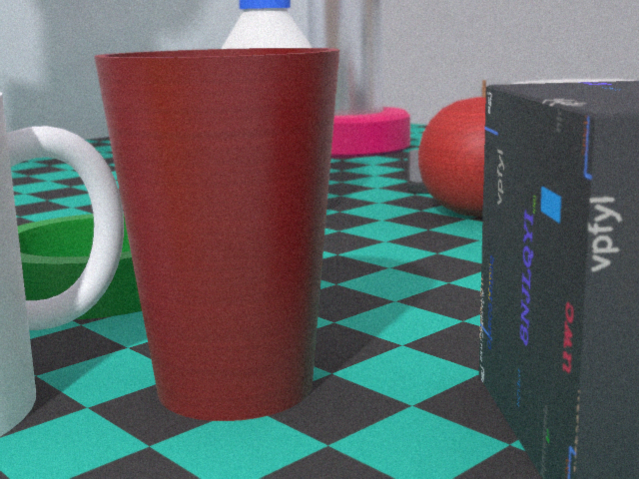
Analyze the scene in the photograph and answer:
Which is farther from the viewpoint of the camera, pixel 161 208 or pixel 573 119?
pixel 161 208

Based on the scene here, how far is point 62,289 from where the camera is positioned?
350 millimetres

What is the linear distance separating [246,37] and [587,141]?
1.096 ft

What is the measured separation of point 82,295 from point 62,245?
0.469ft

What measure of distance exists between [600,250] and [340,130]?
1.865ft

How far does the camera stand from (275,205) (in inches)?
9.49

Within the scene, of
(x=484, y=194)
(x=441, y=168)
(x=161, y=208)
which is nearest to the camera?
(x=161, y=208)

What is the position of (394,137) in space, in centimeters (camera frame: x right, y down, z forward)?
(6.7, -9.1, 76.1)

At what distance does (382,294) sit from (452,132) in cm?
14.8

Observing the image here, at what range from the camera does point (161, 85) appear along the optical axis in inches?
8.92

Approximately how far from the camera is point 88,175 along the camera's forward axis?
28.4cm

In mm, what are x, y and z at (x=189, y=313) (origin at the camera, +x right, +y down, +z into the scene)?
(-38, 22, 249)

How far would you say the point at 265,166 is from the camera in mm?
236

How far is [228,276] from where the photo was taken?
243mm

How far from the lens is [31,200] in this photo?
1.971 ft

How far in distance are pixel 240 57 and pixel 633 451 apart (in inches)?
5.37

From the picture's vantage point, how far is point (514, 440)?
24.4cm

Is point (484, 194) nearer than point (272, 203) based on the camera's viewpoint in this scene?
No

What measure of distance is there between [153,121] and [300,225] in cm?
5.1

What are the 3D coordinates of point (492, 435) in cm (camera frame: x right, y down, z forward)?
(5.0, 5.7, 24.7)

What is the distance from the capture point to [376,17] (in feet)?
2.485

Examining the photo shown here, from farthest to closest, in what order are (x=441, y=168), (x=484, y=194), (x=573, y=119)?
(x=441, y=168) > (x=484, y=194) > (x=573, y=119)
